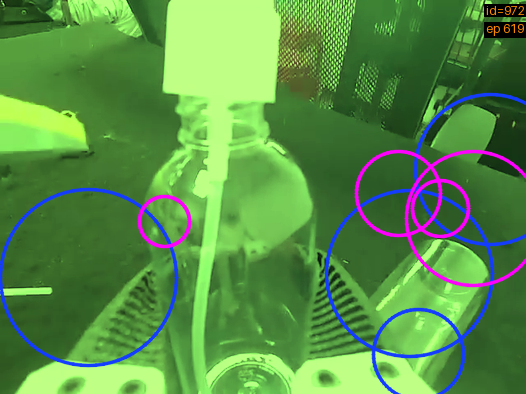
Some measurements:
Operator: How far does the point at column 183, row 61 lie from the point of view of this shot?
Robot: approx. 9.7 centimeters
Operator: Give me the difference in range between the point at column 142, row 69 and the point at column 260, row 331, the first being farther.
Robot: approx. 27.7 centimeters
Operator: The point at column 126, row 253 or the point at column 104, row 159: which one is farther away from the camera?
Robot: the point at column 104, row 159
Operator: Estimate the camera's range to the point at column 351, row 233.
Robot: approx. 24.6 centimeters
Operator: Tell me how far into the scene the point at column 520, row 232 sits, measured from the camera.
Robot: approx. 26.3 centimeters
